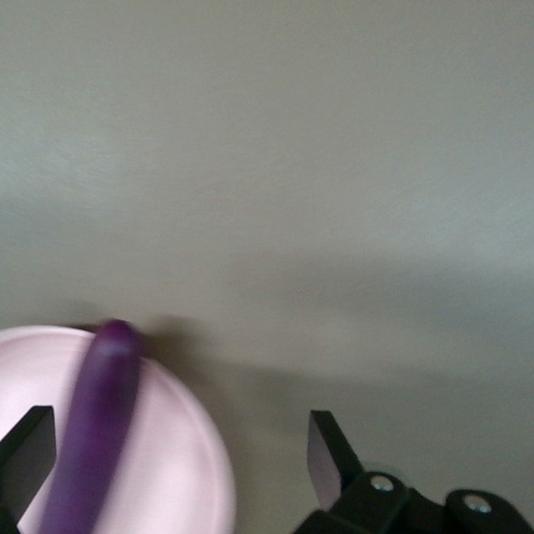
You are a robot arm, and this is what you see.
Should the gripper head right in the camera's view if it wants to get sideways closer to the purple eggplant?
no
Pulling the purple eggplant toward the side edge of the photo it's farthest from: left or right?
right
